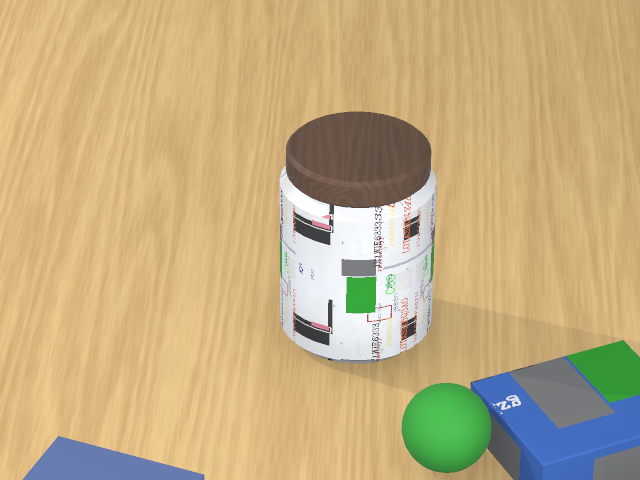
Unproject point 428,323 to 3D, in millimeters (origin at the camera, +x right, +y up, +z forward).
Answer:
(56, -43, 1299)

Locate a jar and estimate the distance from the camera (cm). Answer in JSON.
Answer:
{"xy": [357, 237], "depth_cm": 123.9}

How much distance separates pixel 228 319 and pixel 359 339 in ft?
0.27

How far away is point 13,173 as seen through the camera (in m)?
1.44

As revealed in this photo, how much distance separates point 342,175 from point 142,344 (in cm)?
14.9

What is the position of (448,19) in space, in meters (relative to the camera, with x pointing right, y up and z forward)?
(0.081, 0.139, 1.600)

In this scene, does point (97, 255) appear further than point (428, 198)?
Yes

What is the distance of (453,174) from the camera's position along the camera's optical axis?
144.3 cm

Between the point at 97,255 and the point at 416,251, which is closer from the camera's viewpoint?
the point at 416,251

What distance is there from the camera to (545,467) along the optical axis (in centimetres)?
117.5

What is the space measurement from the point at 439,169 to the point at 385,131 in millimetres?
183

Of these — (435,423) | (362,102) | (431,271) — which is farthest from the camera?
(362,102)

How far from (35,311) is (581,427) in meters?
0.30

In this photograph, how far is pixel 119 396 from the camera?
1.26 meters

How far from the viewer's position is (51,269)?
135.9 cm

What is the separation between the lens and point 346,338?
1.27m

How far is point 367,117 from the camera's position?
1.28m

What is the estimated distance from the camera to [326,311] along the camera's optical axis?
1267 mm
